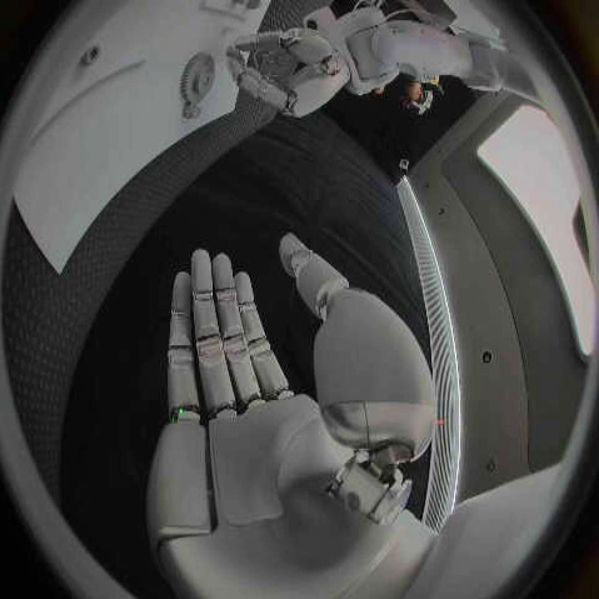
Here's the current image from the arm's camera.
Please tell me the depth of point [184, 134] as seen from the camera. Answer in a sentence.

The distance from the camera to point [184, 134] is 17.4 cm.

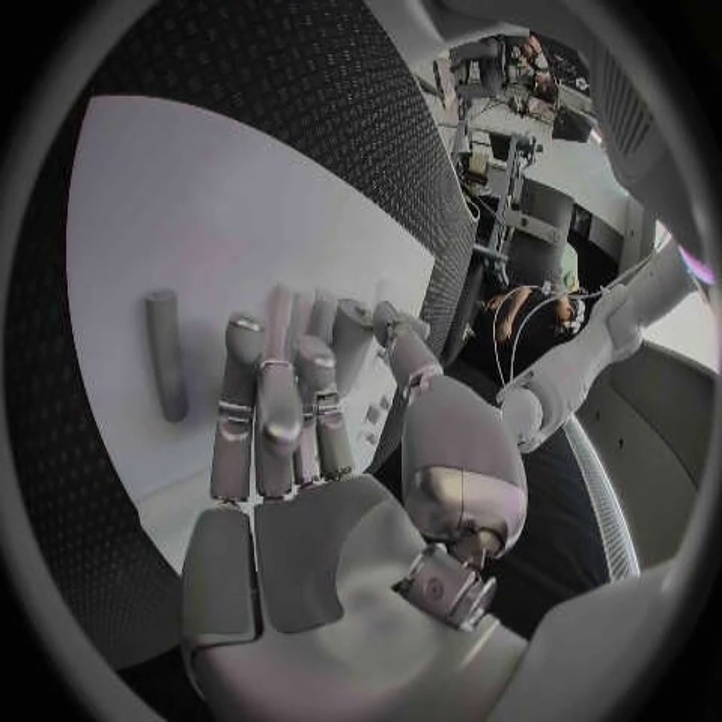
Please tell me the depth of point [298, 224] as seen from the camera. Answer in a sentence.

The distance from the camera to point [298, 224] is 11.0 cm.

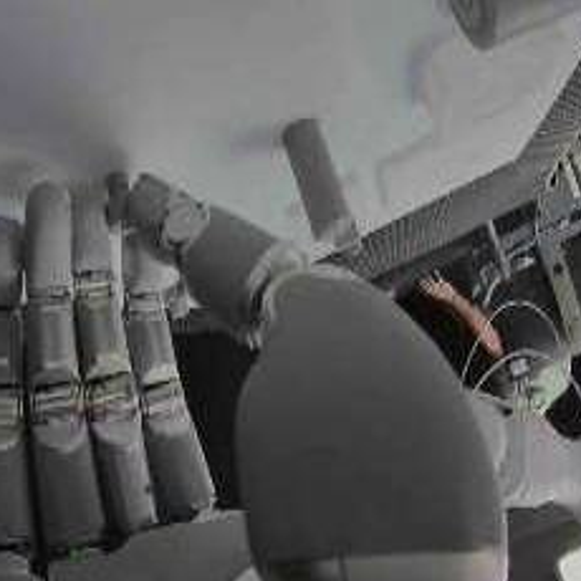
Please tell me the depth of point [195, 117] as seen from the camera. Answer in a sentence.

The distance from the camera to point [195, 117] is 10.6 cm.

